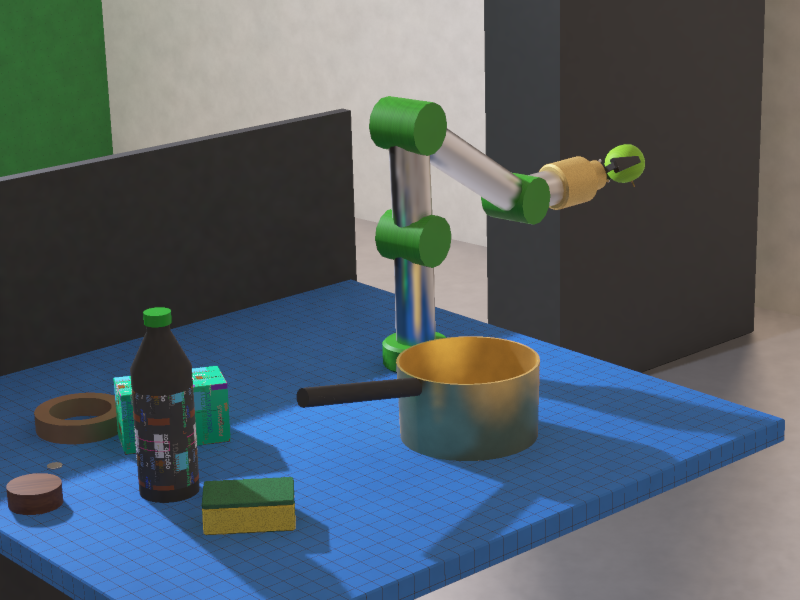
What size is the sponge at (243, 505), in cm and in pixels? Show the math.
True size ≈ 9.8 cm
Opposite edges: (202, 508), (294, 503)
Size in the image = √((294 − 202)² + (508 − 503)²) = 92 px
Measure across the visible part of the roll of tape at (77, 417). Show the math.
True size ≈ 9.6 cm
Opposite edges: (35, 421), (115, 415)
Size in the image = √((115 − 35)² + (421 − 415)²) = 80 px
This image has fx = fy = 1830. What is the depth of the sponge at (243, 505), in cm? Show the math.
Depth = focal length × true size / size in the image = 1830 × 9.8 / 92 = 194.9 cm
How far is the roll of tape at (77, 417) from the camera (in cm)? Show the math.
Depth = focal length × true size / size in the image = 1830 × 9.6 / 80 = 219.6 cm
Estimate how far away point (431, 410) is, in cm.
211.2
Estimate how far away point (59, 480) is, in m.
2.036
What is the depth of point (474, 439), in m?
2.110
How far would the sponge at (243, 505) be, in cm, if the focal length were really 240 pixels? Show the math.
Depth = focal length × true size / size in the image = 240 × 9.8 / 92 = 25.6 cm
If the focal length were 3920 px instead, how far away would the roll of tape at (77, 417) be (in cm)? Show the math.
Depth = focal length × true size / size in the image = 3920 × 9.6 / 80 = 470.4 cm
